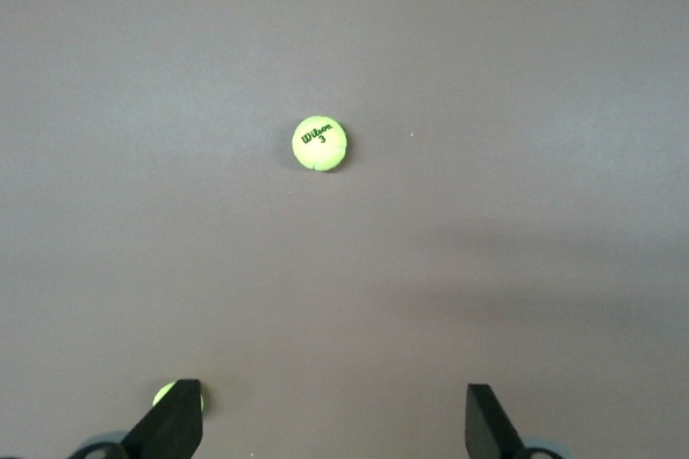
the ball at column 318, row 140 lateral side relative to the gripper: Left.
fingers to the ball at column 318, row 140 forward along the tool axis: 40.2 centimeters.
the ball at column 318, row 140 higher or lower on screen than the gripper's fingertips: Higher.
